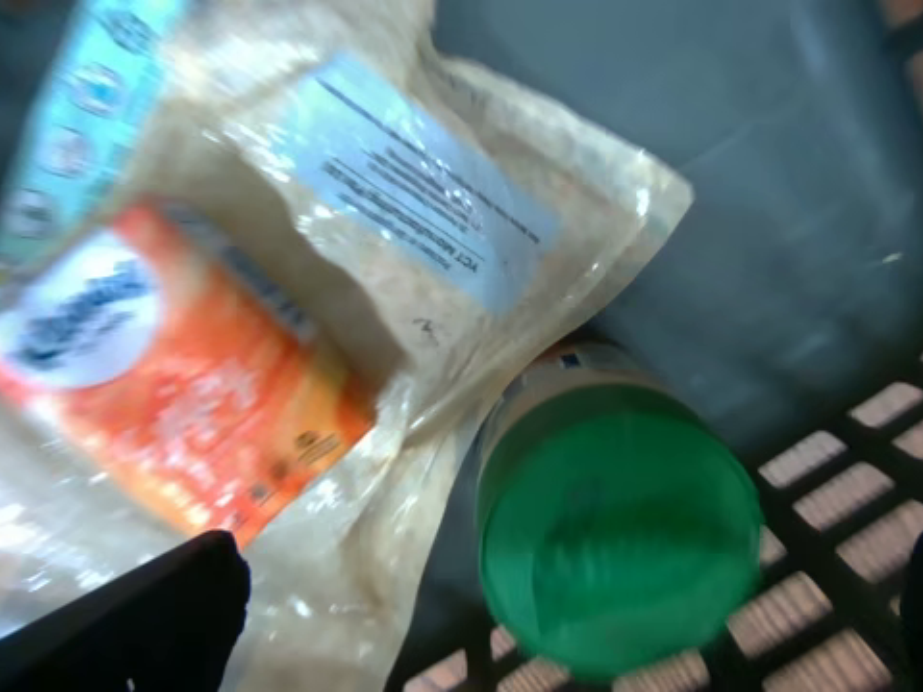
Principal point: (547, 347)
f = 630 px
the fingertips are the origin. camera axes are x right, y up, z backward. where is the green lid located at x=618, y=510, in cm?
(1.6, -0.1, -3.8)

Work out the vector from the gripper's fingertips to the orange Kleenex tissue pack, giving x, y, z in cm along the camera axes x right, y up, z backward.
(-9.1, 3.3, -5.0)

